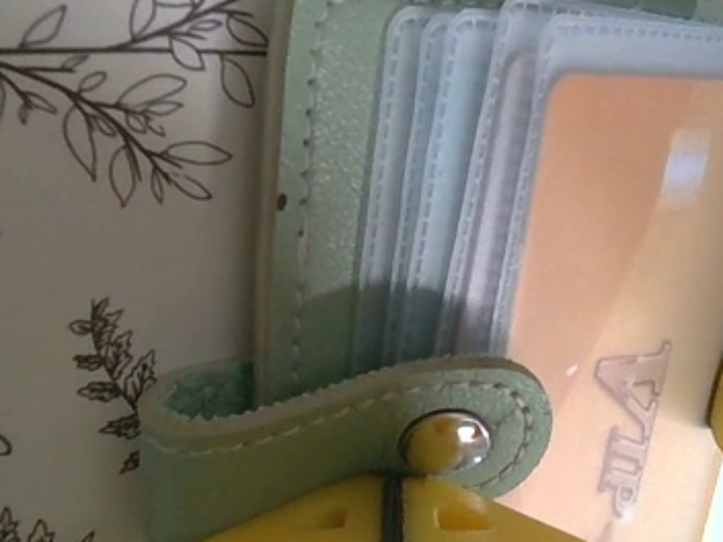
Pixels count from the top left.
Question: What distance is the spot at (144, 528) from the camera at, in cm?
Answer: Estimated at 8.3 cm.

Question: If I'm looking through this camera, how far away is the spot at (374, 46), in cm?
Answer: The camera is 7.6 cm from the spot at (374, 46).

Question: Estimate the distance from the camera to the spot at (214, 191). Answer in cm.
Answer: Looks like 7.8 cm.

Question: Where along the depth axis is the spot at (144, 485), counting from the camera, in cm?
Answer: The camera is 8.2 cm from the spot at (144, 485).

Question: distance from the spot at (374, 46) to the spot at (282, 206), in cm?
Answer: Approximately 1.8 cm.

